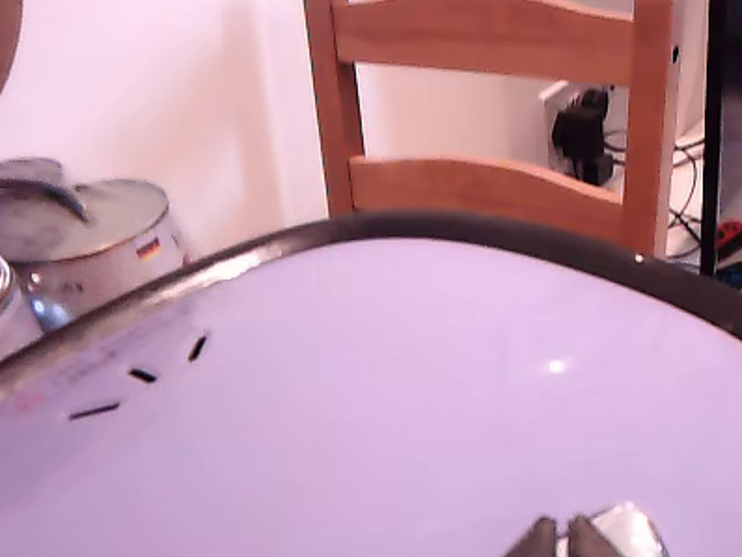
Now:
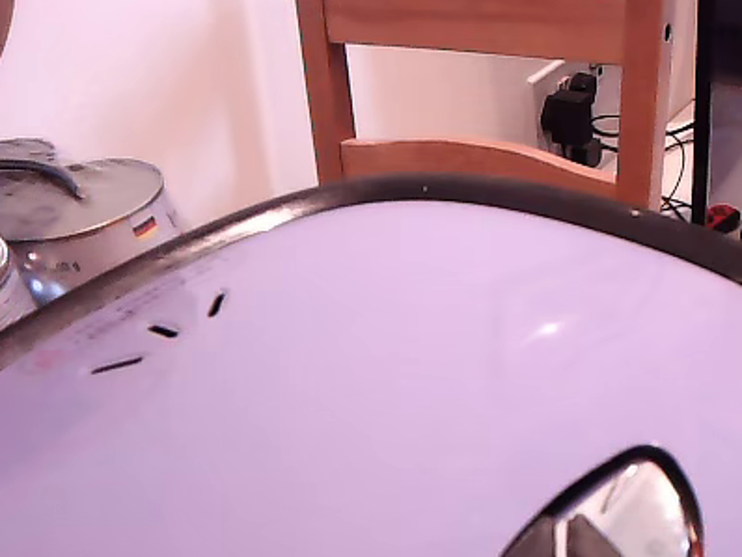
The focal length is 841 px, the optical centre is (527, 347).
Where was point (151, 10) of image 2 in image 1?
[164, 30]
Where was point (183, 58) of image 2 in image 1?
[195, 78]
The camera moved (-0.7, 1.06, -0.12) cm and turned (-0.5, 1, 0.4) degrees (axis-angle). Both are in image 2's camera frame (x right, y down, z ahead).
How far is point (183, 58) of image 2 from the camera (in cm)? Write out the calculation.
In image 1: (195, 78)
Lens distortion: small
Without the rotation = (195, 78) rotated by (0.5, -1, -0.4) degrees = (175, 70)
Shift in y = 70 - 58 = 12 px
Pixels from centre = 70 - 347 = -277 px
Depth = (focal length * move down - pixels from centre * move ahead) / shift = (841 * 1.06 - (-277) * (-0.12)) / 12 = (891.46 - 33.24) / 12 = 858.22 / 12 = 71.5 cm
